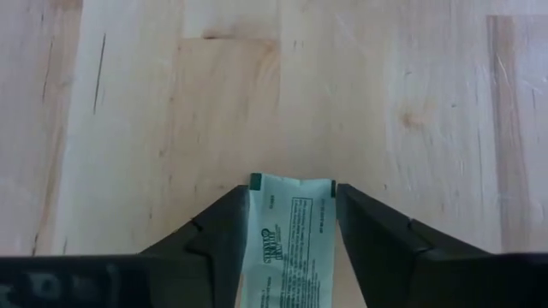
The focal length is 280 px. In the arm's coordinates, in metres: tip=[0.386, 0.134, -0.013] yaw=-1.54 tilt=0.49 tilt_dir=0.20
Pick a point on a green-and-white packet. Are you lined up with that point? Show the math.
Green-and-white packet: pixel (289, 249)
Spot straight below the gripper: (299, 200)
Offset right in the picture ≈ -0.004 m
Offset up in the picture ≈ -0.017 m
Picture right, in the arm's axes = (cos(yaw), sin(yaw)) = (cos(-1.54), sin(-1.54)) = (0.031, -1.000)
Picture up, in the arm's axes = (-sin(yaw), cos(yaw)) = (1.000, 0.031)
Move = offset right · picture right + offset up · picture up = -0.004 · (0.031, -1.000) + (-0.017) · (1.000, 0.031) = (-0.017, 0.003) m
Goal = tip + move = (0.386, 0.134) + (-0.017, 0.003) = (0.369, 0.137) m
Length of the move = √((-0.017)² + 0.003²) = 0.017 m
Lined up (within 0.02 m)? 0.017 < 0.02, so yes
